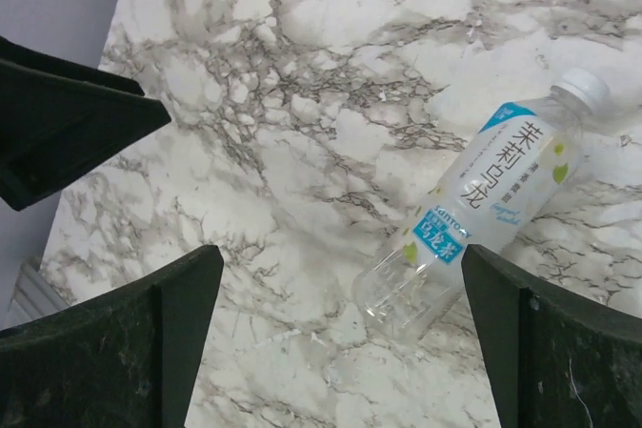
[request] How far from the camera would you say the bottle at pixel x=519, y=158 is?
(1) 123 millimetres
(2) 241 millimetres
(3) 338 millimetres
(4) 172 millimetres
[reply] (2) 241 millimetres
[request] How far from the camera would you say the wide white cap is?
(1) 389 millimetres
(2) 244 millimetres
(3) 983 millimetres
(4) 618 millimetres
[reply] (2) 244 millimetres
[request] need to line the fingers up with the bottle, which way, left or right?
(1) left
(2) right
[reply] (2) right
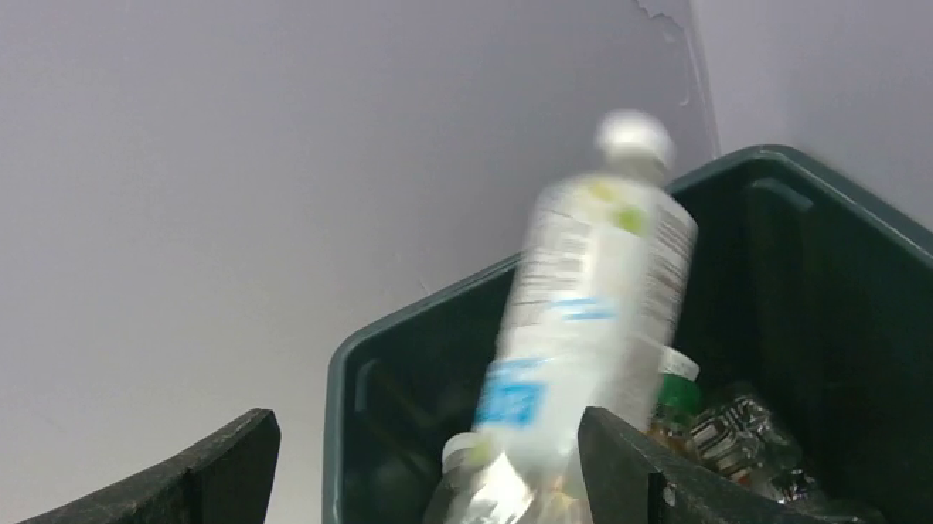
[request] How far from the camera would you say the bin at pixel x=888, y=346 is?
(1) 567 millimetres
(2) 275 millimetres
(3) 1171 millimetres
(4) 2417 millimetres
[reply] (2) 275 millimetres
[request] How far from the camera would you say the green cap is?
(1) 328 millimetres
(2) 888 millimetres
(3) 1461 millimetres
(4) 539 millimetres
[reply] (1) 328 millimetres
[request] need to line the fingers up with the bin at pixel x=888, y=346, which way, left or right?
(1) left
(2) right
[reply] (2) right
